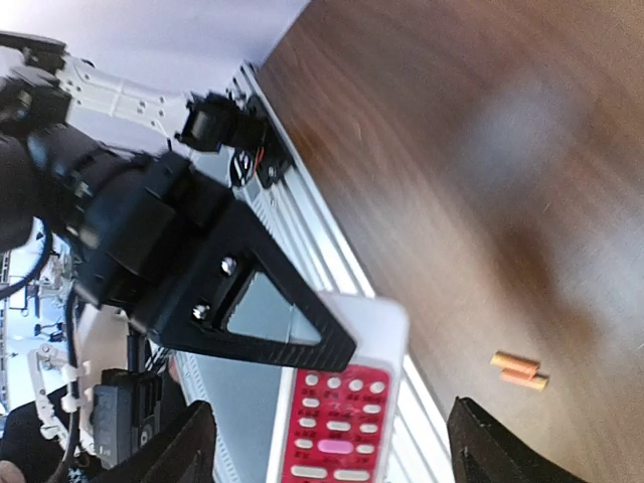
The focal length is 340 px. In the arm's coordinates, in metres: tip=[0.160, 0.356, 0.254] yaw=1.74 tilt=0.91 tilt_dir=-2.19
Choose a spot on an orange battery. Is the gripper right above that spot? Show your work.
Orange battery: pixel (506, 361)
Going straight down, the gripper lands at: (513, 333)
Error right in the image ~ -0.007 m
Error up in the image ~ -0.026 m
Image right, in the arm's axes = (cos(yaw), sin(yaw)) = (cos(1.74), sin(1.74)) = (-0.168, 0.986)
Image up, in the arm's axes = (-sin(yaw), cos(yaw)) = (-0.986, -0.168)
Move = error right * image right + error up * image up = -0.007 * (-0.168, 0.986) + (-0.026) * (-0.986, -0.168) = (0.027, -0.003) m
New position = tip + move = (0.160, 0.356) + (0.027, -0.003) = (0.187, 0.353) m
Distance to move = sqrt(0.027**2 + (-0.003)**2) = 0.027 m
Lined up (within 0.02 m)? 0.027 >= 0.02, so no
